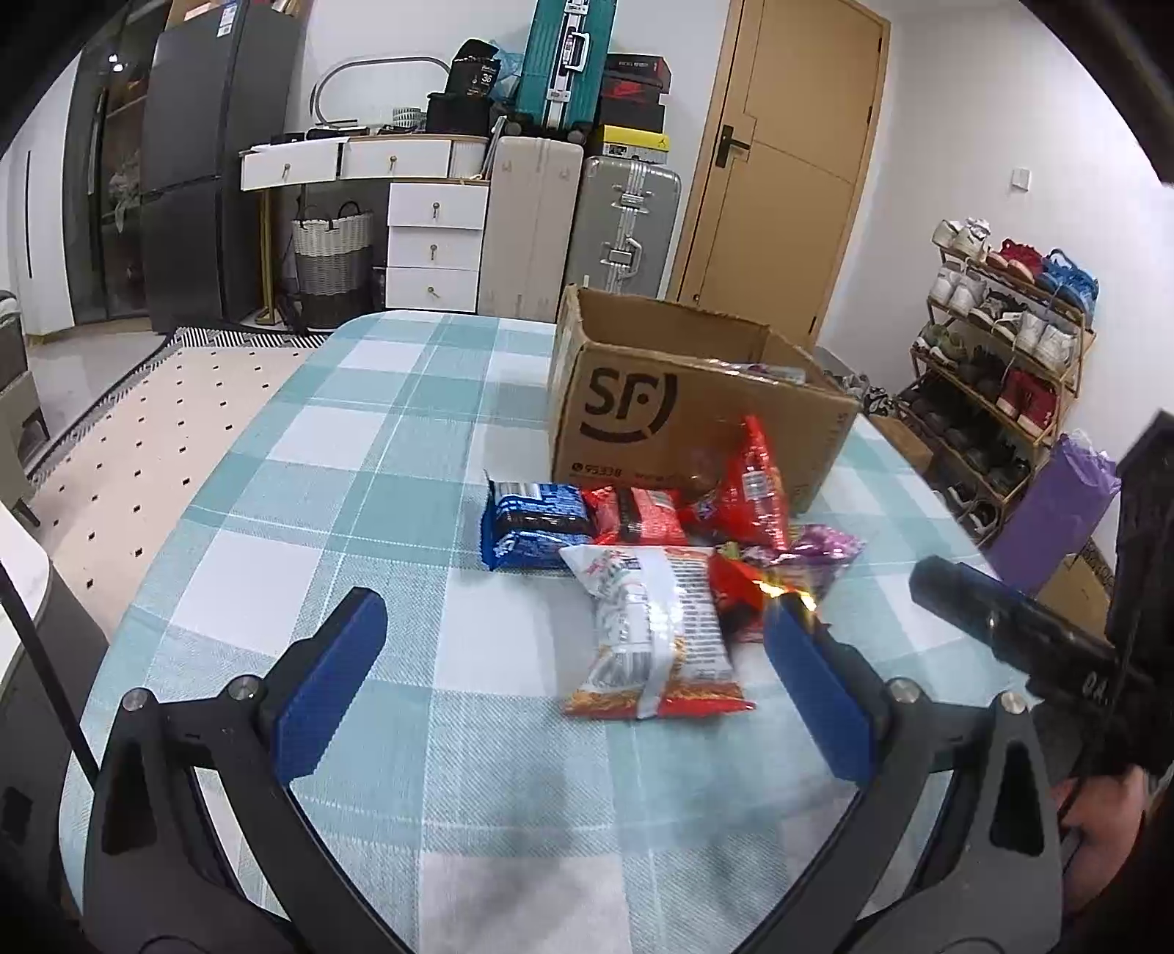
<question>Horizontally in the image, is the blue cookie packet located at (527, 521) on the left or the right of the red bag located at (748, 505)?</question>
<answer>left</answer>
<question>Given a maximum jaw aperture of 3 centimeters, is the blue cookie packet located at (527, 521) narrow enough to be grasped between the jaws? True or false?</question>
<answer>false</answer>
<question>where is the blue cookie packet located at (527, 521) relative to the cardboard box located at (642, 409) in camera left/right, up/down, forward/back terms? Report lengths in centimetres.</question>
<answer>left 6.5 centimeters, down 6.3 centimeters, back 2.6 centimeters</answer>
